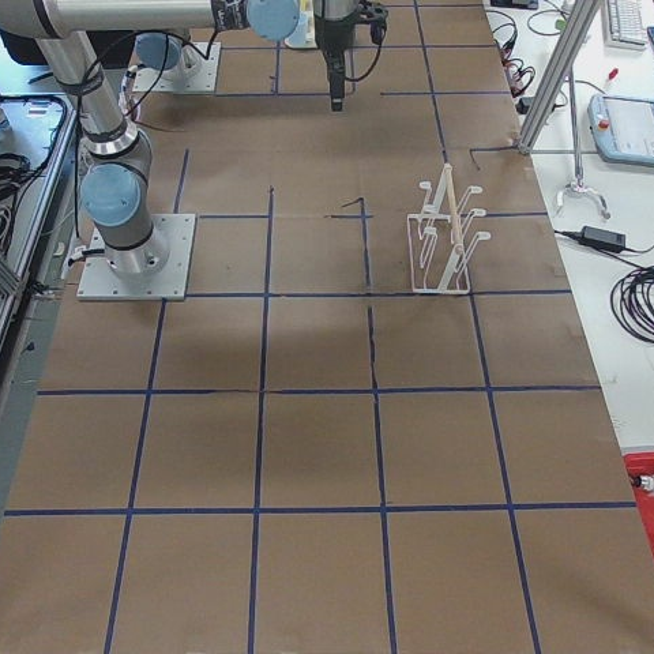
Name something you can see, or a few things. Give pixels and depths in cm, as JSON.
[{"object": "black power adapter", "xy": [592, 235], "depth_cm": 133.8}, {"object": "aluminium frame post", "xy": [575, 29], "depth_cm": 110.5}, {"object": "white wire cup rack", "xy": [443, 241], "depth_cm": 123.4}, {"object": "white keyboard", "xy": [621, 29], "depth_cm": 176.2}, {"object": "blue teach pendant", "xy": [627, 128], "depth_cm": 152.3}, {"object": "metal grabber tool", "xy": [579, 185], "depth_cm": 143.3}]
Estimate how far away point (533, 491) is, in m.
0.96
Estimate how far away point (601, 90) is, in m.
1.65
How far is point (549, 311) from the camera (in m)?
1.15
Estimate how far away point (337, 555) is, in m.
0.91
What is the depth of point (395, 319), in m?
1.15
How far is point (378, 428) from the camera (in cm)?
102.4
